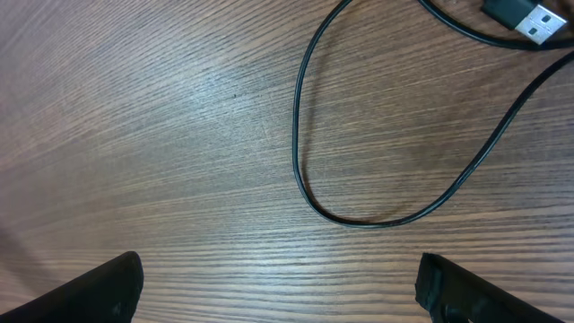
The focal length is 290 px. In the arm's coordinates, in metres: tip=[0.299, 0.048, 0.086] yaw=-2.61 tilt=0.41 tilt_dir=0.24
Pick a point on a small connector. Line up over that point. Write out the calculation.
Small connector: at (523, 14)
Going straight down, the gripper lands at: (345, 172)
Offset right in the picture ≈ 0.069 m
Offset up in the picture ≈ 0.084 m
Picture right, in the arm's axes = (cos(yaw), sin(yaw)) = (cos(-2.61), sin(-2.61)) = (-0.862, -0.507)
Picture up, in the arm's axes = (-sin(yaw), cos(yaw)) = (0.507, -0.862)
Move = offset right · picture right + offset up · picture up = 0.069 · (-0.862, -0.507) + 0.084 · (0.507, -0.862) = (-0.017, -0.107) m
Goal = tip + move = (0.299, 0.048) + (-0.017, -0.107) = (0.282, -0.059) m
Distance to move = √((-0.017)² + (-0.107)²) = 0.108 m
Already lined up (within 0.02 m)? 0.108 ≥ 0.02, so no
